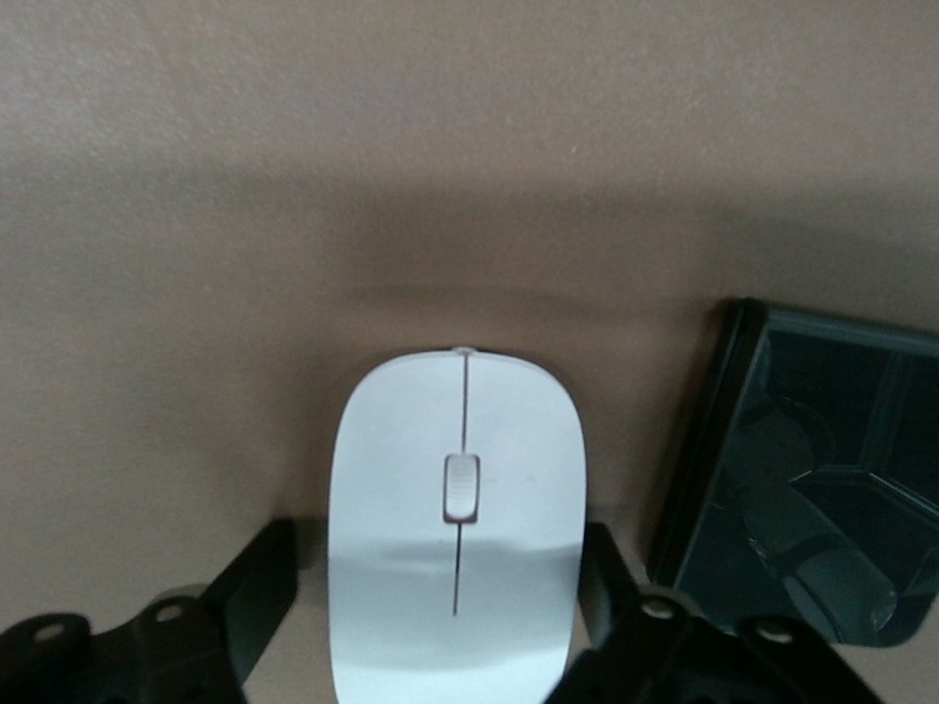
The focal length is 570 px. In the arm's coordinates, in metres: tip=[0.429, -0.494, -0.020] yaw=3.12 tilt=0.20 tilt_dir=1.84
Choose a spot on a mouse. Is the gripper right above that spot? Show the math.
Mouse: at (458, 528)
Spot straight below the gripper: (438, 573)
Gap right in the image: about 0.005 m
Gap up in the image: about 0.035 m
Image right, in the arm's axes = (cos(yaw), sin(yaw)) = (cos(3.12), sin(3.12)) = (-1.000, 0.022)
Image up, in the arm's axes = (-sin(yaw), cos(yaw)) = (-0.022, -1.000)
Move = gap right * image right + gap up * image up = 0.005 * (-1.000, 0.022) + 0.035 * (-0.022, -1.000) = (-0.006, -0.035) m
Target = tip + move = (0.429, -0.494) + (-0.006, -0.035) = (0.423, -0.529) m
Distance to move = sqrt((-0.006)^2 + (-0.035)^2) = 0.036 m
Lined up (within 0.02 m)? 0.036 >= 0.02, so no
